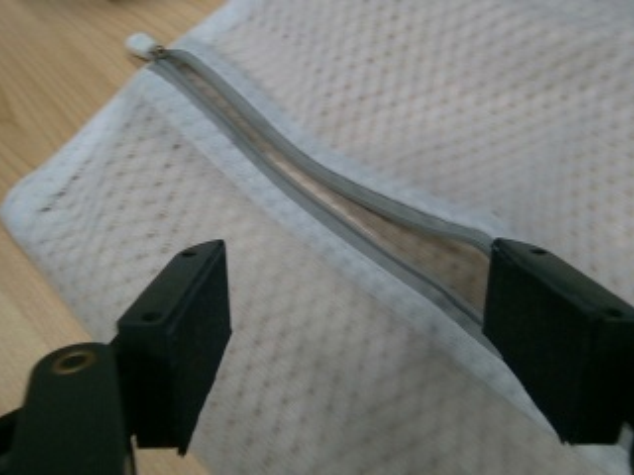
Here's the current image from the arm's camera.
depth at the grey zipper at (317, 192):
14.9 centimeters
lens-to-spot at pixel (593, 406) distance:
6.8 centimeters
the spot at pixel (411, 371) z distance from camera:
12.0 centimeters
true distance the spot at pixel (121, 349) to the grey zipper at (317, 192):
9.5 centimeters
